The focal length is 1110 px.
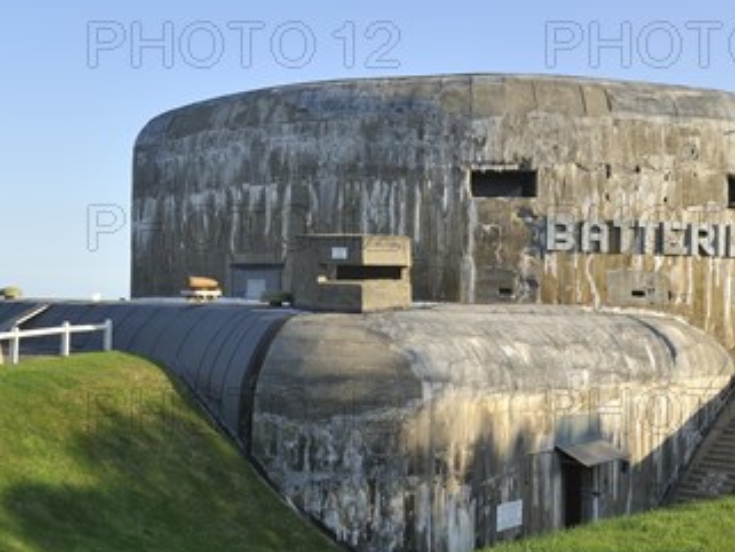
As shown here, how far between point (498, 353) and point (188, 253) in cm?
1875

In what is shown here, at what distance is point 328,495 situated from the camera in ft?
65.9

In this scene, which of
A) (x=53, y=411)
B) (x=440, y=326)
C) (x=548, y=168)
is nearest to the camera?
(x=53, y=411)

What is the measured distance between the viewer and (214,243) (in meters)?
38.7

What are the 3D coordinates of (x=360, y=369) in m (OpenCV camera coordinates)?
(-0.13, 1.76, 20.83)

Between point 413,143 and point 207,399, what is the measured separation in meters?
16.2

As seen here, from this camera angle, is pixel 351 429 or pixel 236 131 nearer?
pixel 351 429

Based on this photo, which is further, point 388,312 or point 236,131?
point 236,131

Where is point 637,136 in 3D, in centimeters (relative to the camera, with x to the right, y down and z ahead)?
(871, -451, 3636)

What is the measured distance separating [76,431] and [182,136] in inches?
907

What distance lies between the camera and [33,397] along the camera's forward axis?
1854cm

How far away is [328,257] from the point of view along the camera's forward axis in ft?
83.7

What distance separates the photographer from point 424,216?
35.7 meters

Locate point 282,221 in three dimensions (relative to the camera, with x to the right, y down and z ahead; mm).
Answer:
(-2832, -1834, 36898)

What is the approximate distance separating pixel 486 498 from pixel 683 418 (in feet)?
33.4

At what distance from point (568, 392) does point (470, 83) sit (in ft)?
48.0

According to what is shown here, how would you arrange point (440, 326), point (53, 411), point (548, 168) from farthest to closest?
point (548, 168) → point (440, 326) → point (53, 411)

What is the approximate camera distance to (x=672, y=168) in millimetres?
36753

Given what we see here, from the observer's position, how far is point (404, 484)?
20.3 meters

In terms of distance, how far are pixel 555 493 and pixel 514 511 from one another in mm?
1827

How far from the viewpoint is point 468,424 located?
70.5 feet

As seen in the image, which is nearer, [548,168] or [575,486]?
[575,486]

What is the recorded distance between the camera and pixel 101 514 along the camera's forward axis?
54.9 feet
